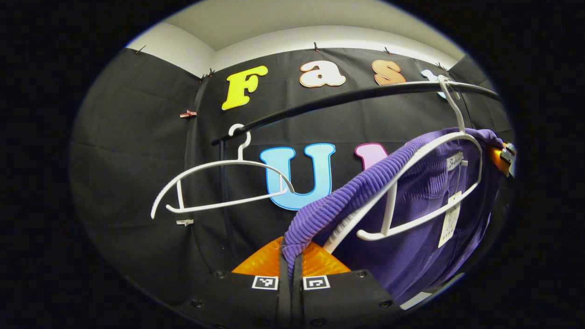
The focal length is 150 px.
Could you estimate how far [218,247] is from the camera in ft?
2.19

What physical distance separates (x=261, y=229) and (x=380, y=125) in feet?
2.53

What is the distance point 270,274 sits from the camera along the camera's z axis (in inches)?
2.80

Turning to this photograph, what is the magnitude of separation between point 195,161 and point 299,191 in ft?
2.01

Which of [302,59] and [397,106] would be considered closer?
[397,106]

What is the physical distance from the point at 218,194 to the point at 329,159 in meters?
0.61

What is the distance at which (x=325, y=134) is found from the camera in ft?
2.07

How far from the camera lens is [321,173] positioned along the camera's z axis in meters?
0.62

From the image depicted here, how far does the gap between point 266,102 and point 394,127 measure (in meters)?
0.64

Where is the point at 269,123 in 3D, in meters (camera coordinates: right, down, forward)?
(-0.044, -0.087, 0.270)

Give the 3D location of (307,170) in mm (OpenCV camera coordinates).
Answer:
(64, 28, 635)

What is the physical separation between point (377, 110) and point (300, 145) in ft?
1.36

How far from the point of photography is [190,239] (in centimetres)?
62.7

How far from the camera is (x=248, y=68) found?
0.79m

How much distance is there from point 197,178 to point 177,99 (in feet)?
2.02

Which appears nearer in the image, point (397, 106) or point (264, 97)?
point (397, 106)

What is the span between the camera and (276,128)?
690mm

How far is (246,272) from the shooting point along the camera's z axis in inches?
2.76

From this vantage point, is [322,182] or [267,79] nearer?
[322,182]

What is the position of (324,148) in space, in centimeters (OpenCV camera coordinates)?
(13.8, -7.8, 62.4)

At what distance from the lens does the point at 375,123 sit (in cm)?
57.7
